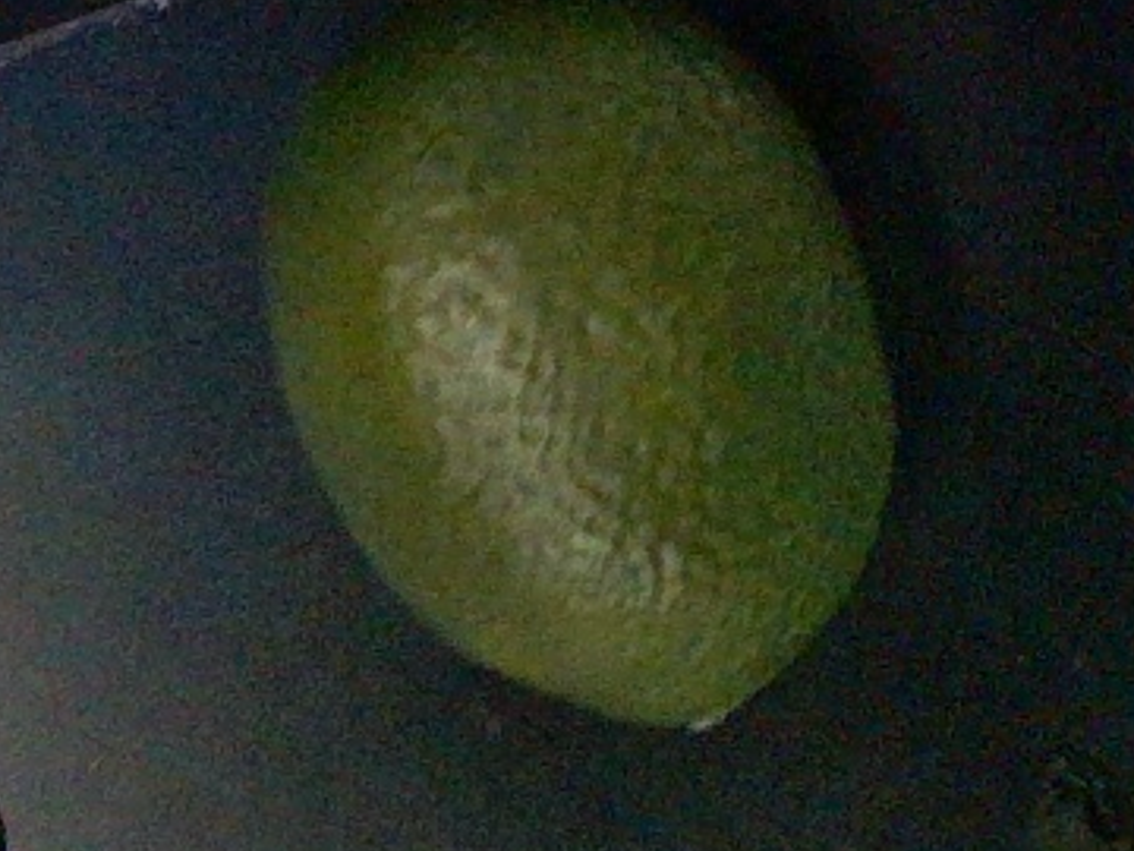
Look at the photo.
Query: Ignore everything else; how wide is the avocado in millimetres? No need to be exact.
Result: I'd estimate 78 mm.
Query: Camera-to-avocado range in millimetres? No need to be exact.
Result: Roughly 114 mm from the viewpoint.
